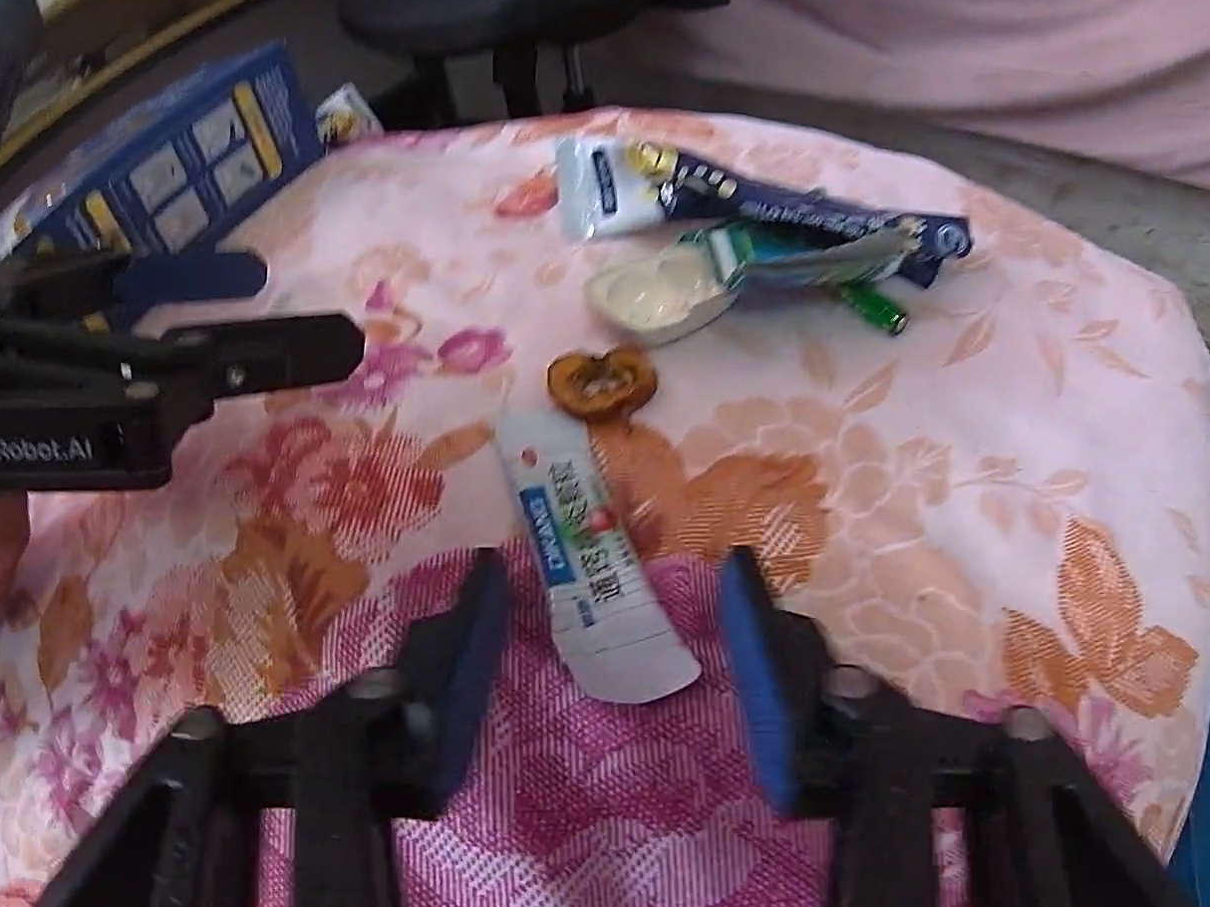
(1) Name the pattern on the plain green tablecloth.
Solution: It's not plain green; it's pink with flowers
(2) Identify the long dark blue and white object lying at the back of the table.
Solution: It is a squeeze tube with a dark blue and white design.
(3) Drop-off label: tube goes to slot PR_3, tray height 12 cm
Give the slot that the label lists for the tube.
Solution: PR_3
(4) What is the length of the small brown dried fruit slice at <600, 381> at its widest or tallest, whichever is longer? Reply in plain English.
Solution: 29 mm, roughly.
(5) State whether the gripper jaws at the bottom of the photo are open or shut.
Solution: Open
